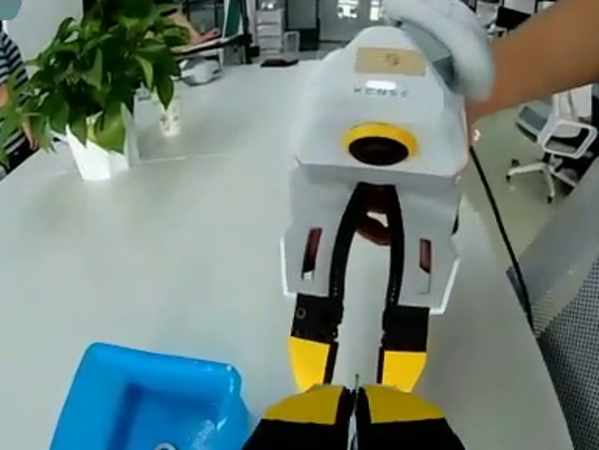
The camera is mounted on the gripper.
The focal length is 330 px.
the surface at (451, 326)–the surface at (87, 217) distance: 0.513 metres
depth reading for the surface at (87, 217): 0.440 metres
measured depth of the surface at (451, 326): 0.244 metres
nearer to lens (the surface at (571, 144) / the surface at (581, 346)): the surface at (581, 346)
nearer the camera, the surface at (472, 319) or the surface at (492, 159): the surface at (472, 319)
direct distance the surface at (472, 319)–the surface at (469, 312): 0.009 metres
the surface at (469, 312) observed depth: 0.252 metres
